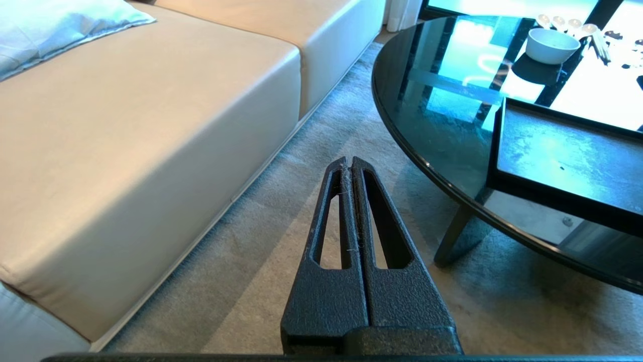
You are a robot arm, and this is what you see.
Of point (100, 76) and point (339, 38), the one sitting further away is point (339, 38).
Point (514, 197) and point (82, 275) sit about 66.4 centimeters from each other.
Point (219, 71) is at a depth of 72.8 centimeters.
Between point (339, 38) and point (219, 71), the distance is 52.3 centimeters.
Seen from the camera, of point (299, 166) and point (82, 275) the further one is point (299, 166).
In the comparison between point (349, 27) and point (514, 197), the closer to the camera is point (514, 197).
